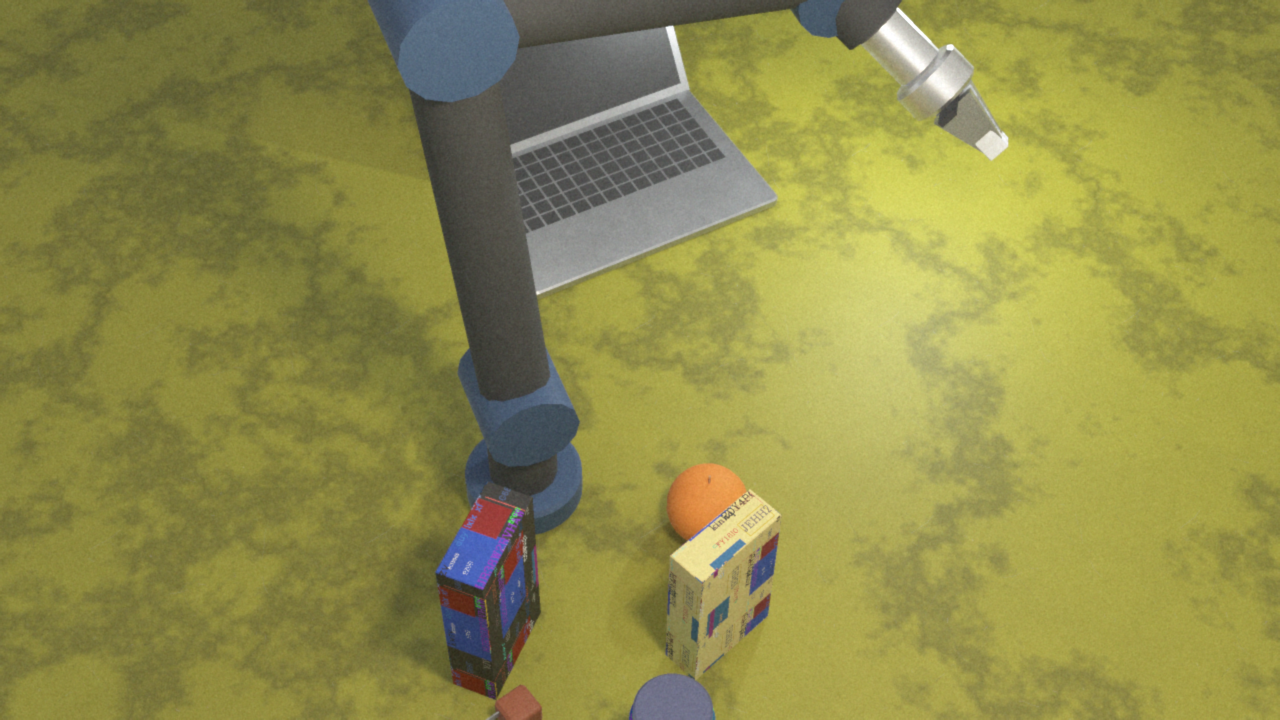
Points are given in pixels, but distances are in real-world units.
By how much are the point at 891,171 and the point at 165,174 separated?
2.690 ft

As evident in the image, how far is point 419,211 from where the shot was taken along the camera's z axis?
182.7 centimetres

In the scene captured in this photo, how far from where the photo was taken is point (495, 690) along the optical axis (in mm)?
1437

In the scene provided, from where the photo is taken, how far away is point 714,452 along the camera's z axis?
162.3 cm

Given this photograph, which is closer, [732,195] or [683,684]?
[683,684]

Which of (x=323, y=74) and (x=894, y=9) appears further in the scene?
(x=323, y=74)

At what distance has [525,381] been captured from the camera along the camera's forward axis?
141.5 centimetres

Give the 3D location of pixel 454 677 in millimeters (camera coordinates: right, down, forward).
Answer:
(-163, 278, 1448)

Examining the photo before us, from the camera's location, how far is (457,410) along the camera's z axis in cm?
165.3

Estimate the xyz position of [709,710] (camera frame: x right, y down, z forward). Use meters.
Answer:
(0.056, 0.281, 1.326)

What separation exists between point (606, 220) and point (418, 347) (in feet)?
0.85

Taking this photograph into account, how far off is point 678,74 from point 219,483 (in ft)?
2.37

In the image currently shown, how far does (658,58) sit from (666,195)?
189mm

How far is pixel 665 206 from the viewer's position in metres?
1.82

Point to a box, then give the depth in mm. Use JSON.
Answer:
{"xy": [490, 589], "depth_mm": 1327}

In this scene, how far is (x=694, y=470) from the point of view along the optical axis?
1.53 m

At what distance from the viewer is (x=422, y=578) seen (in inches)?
60.19

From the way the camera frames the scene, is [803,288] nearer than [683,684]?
No
